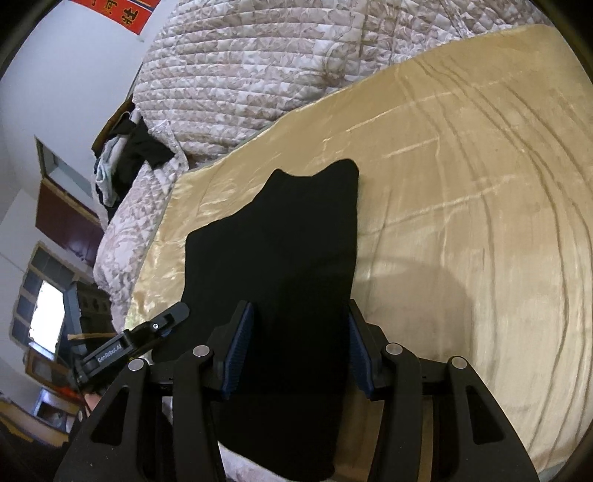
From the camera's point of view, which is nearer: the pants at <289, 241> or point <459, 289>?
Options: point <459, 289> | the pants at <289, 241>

point <459, 289>

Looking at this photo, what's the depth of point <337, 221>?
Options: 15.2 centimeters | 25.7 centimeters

15.2 centimeters

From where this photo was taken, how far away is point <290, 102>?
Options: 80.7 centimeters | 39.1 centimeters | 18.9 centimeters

39.1 centimeters

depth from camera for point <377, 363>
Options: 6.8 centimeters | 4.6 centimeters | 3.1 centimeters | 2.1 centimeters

6.8 centimeters

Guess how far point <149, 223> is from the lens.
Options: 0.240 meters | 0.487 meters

0.487 meters

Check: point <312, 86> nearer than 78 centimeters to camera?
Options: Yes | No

Yes

